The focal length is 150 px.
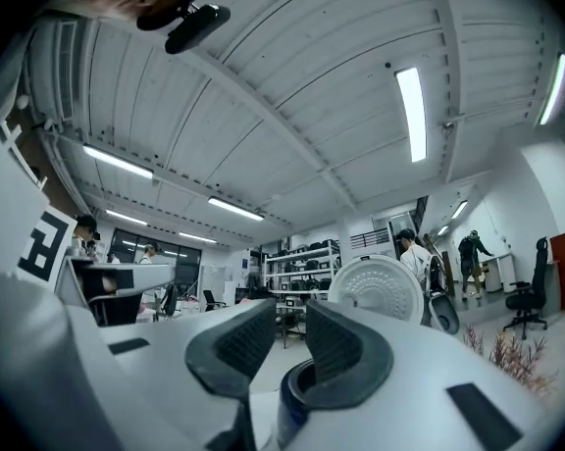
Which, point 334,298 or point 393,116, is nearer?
point 334,298

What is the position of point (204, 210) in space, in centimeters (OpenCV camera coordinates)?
(-189.6, -37.2, 339.9)

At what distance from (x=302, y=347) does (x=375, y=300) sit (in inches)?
100.72

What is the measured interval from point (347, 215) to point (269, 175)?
198.9cm

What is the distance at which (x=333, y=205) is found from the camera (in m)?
3.25

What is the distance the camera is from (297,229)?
4.06m

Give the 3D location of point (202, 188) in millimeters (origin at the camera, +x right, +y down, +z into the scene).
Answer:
(-1487, -683, 2559)

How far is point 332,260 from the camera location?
2659 millimetres

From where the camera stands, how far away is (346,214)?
3223mm

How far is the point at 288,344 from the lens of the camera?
2.23 m

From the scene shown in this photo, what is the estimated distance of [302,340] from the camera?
2348 mm

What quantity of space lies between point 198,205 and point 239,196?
1101 mm

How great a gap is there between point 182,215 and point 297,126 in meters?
3.59

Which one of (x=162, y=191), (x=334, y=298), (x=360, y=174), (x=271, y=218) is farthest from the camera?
(x=271, y=218)

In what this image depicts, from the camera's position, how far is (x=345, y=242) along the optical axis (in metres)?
3.05

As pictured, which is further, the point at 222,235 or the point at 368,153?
the point at 222,235

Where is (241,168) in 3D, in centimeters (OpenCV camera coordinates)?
(-64.9, -90.8, 224.2)

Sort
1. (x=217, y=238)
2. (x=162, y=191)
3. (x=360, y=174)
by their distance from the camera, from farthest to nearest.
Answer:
(x=217, y=238)
(x=162, y=191)
(x=360, y=174)

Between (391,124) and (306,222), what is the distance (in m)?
2.90

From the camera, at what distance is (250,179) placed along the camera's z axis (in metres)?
2.50

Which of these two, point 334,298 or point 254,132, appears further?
point 254,132

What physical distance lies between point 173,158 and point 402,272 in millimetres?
2834

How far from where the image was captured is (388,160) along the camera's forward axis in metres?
1.93
